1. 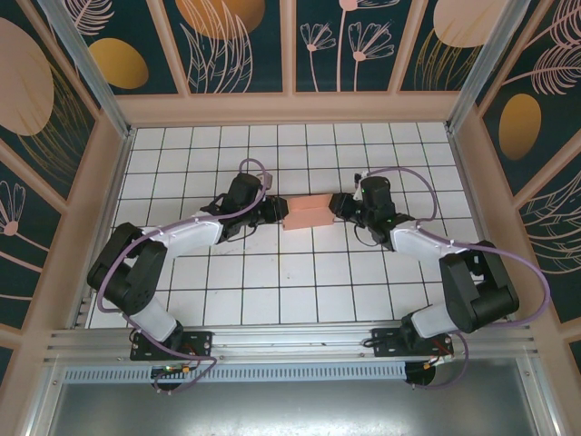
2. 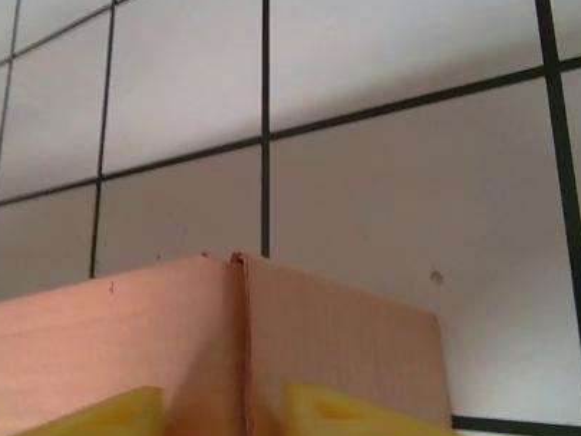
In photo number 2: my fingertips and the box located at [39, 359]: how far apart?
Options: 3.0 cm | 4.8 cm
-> 4.8 cm
